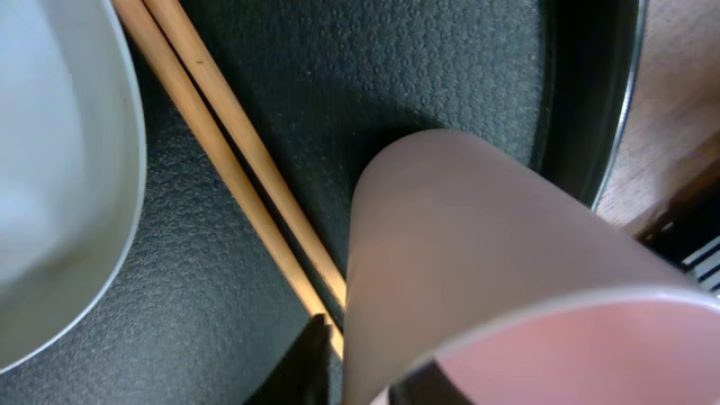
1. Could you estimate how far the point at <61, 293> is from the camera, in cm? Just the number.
12.9
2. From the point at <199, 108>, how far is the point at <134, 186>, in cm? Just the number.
3.1
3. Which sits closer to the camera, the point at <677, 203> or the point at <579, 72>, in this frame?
point at <579, 72>
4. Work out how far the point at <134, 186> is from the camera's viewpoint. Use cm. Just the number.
11.1
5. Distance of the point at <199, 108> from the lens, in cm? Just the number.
11.0
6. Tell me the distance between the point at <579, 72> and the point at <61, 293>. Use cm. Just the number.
20.2
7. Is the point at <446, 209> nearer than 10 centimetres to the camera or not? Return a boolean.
True
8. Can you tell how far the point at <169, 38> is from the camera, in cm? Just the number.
10.1
